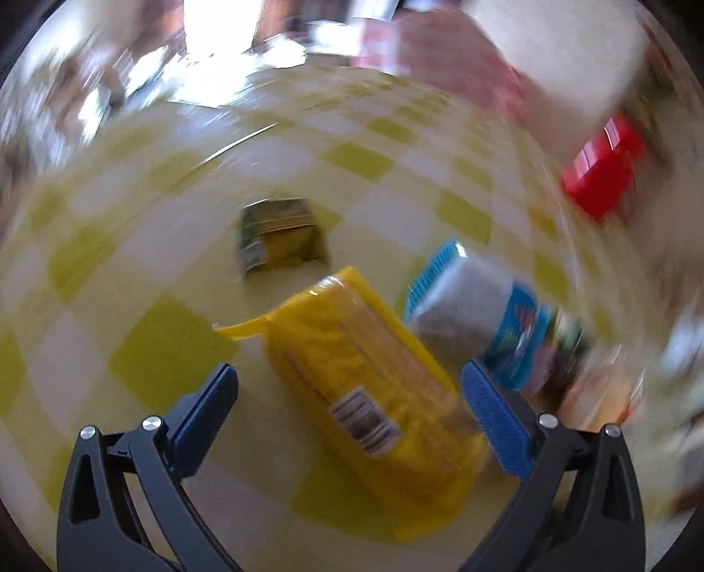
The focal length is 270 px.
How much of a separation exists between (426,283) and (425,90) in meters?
0.61

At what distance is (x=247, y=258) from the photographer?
134mm

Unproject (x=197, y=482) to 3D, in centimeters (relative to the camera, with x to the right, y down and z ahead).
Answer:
(-6.8, 8.6, 8.3)

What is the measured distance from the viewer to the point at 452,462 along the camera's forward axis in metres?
0.08

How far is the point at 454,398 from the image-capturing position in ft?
0.30

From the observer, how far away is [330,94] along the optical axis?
33.2cm

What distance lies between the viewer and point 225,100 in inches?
10.39

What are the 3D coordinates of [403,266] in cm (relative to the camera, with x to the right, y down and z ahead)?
(3.4, -1.5, 17.5)

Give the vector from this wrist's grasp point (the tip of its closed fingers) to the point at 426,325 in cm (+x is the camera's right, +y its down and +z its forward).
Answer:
(3.8, -1.7, 0.1)

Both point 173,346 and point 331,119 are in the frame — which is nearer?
point 173,346

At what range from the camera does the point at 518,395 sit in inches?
3.06

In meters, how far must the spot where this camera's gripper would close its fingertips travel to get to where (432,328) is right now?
0.04

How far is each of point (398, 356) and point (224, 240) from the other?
0.12 m

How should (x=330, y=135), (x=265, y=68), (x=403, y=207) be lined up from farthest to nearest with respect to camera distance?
(x=265, y=68) > (x=330, y=135) > (x=403, y=207)

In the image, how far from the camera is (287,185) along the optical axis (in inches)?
7.54

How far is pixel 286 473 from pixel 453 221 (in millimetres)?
220

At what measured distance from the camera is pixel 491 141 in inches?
16.18

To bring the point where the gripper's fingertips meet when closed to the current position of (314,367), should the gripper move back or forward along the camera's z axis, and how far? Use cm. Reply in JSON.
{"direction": "back", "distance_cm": 4.2}

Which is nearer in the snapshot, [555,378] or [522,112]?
[555,378]

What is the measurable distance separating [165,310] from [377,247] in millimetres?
136

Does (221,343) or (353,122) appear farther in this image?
(353,122)

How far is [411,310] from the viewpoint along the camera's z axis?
0.447ft

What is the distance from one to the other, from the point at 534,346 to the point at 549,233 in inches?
9.21

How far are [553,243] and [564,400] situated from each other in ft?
0.74

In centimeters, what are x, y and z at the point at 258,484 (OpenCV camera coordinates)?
(-4.1, 8.6, 9.1)

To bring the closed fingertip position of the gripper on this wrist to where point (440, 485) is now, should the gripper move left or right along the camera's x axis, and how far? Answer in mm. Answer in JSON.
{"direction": "right", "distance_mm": 33}

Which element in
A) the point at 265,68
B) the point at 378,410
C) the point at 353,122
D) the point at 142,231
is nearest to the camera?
the point at 378,410
